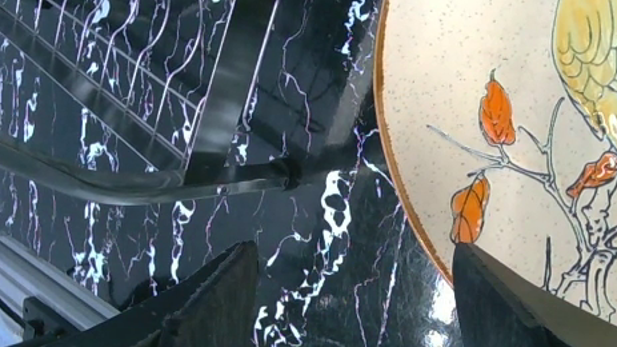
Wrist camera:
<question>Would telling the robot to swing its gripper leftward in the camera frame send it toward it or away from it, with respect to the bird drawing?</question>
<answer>Away from it.</answer>
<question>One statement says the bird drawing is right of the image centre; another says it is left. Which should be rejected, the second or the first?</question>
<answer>The second.</answer>
